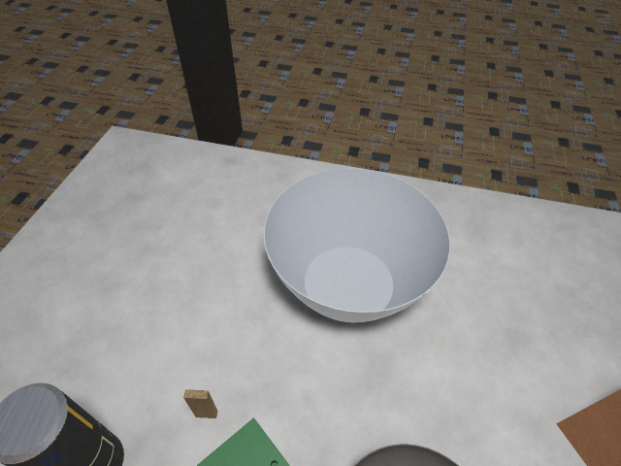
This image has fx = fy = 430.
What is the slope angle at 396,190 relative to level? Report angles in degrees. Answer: 74°
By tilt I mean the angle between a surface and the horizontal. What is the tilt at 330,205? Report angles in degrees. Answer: 66°
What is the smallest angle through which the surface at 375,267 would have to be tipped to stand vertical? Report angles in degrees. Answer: 90°
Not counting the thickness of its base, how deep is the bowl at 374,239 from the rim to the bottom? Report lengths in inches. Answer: 3.8 inches
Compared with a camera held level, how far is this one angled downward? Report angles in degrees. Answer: 50°
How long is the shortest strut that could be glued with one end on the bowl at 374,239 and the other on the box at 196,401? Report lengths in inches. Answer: 4.6 inches
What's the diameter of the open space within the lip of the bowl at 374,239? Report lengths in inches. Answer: 7.5 inches
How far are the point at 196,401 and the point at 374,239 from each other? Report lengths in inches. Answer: 11.1 inches
